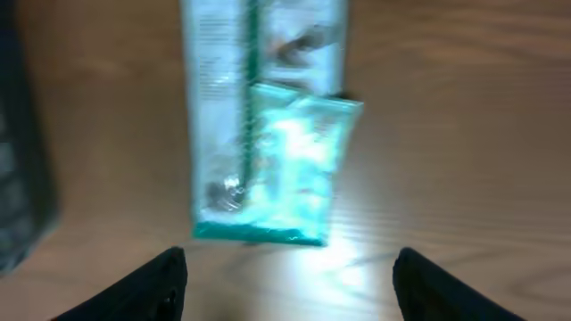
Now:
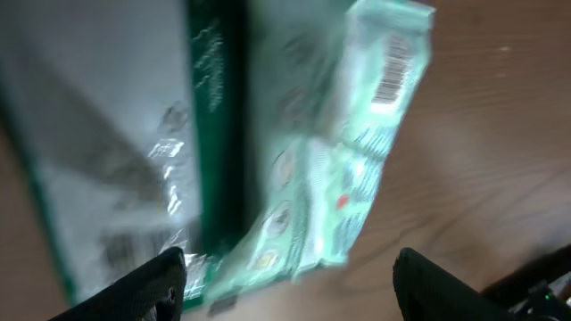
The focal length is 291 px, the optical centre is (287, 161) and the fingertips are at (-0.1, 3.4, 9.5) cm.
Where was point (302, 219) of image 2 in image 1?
[278, 192]
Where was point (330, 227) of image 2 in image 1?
[298, 204]
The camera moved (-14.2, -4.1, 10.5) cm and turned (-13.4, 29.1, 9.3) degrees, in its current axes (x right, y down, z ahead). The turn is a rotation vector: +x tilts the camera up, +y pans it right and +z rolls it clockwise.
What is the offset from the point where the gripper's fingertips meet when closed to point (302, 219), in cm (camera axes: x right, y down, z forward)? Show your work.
In image 1: (278, 192)
Lens distortion: small
Without the rotation = (278, 192) rotated by (13.4, -29.1, -9.3) degrees = (113, 137)
Shift in x = 113 − 302 = -189 px
Pixels from centre = 113 − 287 = -174 px
Depth = (focal length × move right − pixels from centre × move ahead) ÷ shift = (291 × (-14.2) − (-174) × 10.5) ÷ (-189) = (-4132.2 − (-1827)) ÷ (-189) = -2305.2 ÷ (-189) = 12.2 cm
Right of the camera = (x − centre x) × depth ÷ focal length = (302 − 287) × 12.2 ÷ 291 = 0.6 cm
Down from the camera = (y − centre y) × depth ÷ focal length = (219 − 161) × 12.2 ÷ 291 = 2.4 cm
From the fingertips = (right, down, depth) − fingertips = (0.6, 2.4, 12.2) − (-0.1, 3.4, 9.5) = (0.7, -1.0, 2.7) cm
Between the fingers? no
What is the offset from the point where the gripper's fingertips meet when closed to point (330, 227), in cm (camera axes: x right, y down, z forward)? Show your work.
In image 1: (298, 204)
Lens distortion: small
Without the rotation = (298, 204) rotated by (13.4, -29.1, -9.3) degrees = (142, 146)
Shift in x = 142 − 330 = -188 px
Pixels from centre = 142 − 287 = -145 px
Depth = (focal length × move right − pixels from centre × move ahead) ÷ shift = (291 × (-14.2) − (-145) × 10.5) ÷ (-188) = (-4132.2 − (-1522.5)) ÷ (-188) = -2609.7 ÷ (-188) = 13.9 cm
Right of the camera = (x − centre x) × depth ÷ focal length = (330 − 287) × 13.9 ÷ 291 = 2.1 cm
Down from the camera = (y − centre y) × depth ÷ focal length = (227 − 161) × 13.9 ÷ 291 = 3.2 cm
From the fingertips = (right, down, depth) − fingertips = (2.1, 3.2, 13.9) − (-0.1, 3.4, 9.5) = (2.2, -0.2, 4.4) cm
Between the fingers? no
